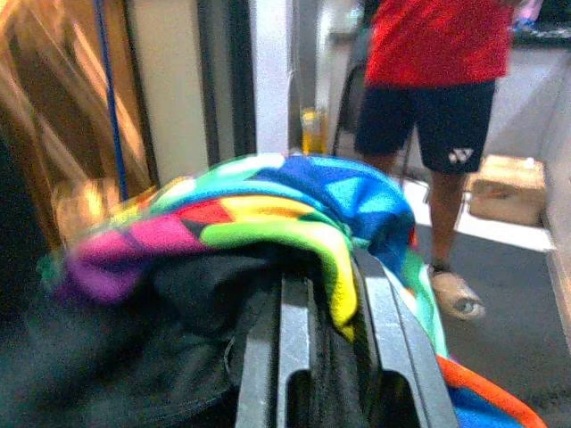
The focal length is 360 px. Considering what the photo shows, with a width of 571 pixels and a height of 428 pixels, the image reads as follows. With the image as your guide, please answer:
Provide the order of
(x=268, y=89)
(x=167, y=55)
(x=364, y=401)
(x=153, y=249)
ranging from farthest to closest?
(x=268, y=89) → (x=167, y=55) → (x=153, y=249) → (x=364, y=401)

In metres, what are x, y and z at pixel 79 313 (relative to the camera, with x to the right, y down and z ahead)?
(-0.057, 0.029, 0.102)

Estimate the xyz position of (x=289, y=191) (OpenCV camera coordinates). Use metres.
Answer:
(0.002, -0.006, 0.103)

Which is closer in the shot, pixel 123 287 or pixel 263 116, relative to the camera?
pixel 123 287

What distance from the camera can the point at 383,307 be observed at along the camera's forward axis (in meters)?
0.077

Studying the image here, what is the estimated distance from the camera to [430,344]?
0.232ft

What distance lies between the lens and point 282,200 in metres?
0.099

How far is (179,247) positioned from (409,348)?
58mm

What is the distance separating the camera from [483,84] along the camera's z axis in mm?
924

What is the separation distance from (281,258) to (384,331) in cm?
2.9

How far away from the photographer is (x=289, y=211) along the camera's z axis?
95 millimetres

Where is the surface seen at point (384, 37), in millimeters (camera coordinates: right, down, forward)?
(279, -476, 982)

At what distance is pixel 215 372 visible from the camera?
9.0 cm

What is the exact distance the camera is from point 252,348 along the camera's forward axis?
7.1cm

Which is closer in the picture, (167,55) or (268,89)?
(167,55)

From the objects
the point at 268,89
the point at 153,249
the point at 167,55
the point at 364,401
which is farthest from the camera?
the point at 268,89

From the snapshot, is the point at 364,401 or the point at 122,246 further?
the point at 122,246

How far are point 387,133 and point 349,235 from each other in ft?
3.404

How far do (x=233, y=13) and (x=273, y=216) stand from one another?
3.033 ft

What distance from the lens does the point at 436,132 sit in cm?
100.2

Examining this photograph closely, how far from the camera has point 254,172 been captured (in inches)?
4.42

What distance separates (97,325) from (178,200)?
0.136ft

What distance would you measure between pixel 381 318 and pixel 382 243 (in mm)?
49
